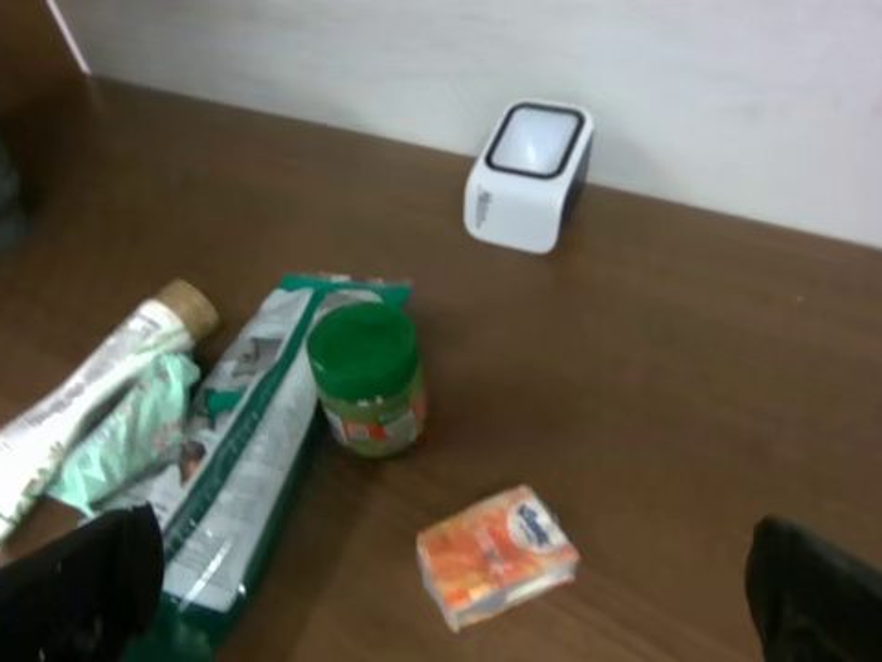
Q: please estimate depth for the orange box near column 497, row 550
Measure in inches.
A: 12.7 in from the camera.
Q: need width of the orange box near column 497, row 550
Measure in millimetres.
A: Something like 56 mm.
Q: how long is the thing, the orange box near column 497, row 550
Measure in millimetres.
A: I'd say 81 mm.
